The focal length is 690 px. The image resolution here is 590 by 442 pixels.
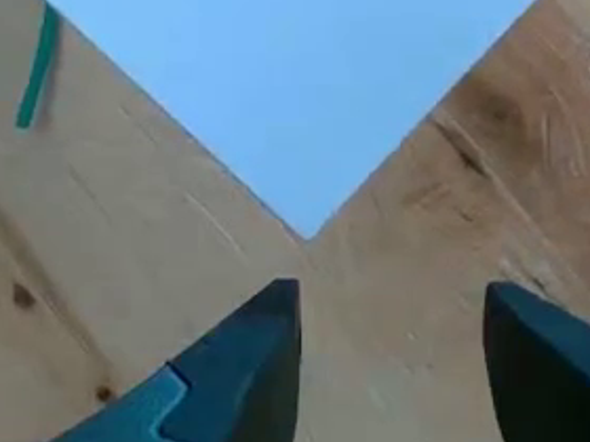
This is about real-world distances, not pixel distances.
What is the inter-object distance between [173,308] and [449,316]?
0.056 metres

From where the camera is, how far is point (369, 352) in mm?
138

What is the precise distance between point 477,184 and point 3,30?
0.328ft

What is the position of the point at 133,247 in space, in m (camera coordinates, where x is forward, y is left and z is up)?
(0.141, 0.033, -0.005)

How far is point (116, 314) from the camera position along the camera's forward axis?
144 mm

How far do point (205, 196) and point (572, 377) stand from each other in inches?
3.31

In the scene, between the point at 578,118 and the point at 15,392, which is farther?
the point at 15,392

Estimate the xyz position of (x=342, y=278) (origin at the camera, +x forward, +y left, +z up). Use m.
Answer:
(0.137, -0.010, -0.012)

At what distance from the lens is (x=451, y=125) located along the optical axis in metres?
0.131

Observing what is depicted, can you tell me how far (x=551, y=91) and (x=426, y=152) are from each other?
0.087ft

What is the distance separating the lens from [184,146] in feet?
0.452

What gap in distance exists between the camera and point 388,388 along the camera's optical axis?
13.9 centimetres

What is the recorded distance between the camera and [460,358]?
13.6cm

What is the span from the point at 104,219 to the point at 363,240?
5.3 cm

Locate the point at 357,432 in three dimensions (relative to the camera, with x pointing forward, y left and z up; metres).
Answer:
(0.140, -0.013, -0.043)

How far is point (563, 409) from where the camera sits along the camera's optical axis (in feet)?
0.250

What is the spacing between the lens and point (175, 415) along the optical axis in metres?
0.064

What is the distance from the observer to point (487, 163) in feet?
0.430
